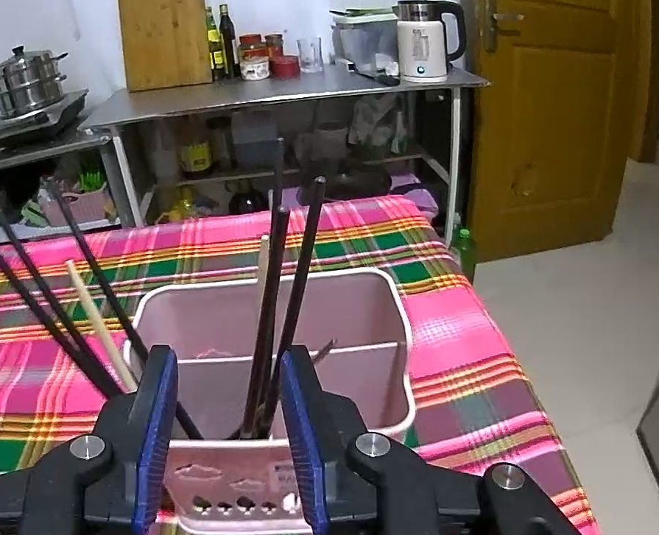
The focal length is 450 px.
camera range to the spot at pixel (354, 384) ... 259 mm
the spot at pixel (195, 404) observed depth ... 251 mm
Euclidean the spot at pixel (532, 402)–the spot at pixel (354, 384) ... 185 mm
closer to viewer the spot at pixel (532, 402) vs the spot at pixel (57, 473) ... The spot at pixel (57, 473)
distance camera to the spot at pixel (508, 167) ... 1522 mm
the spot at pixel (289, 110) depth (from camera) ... 1543 mm
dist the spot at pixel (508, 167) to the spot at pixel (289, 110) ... 818 mm
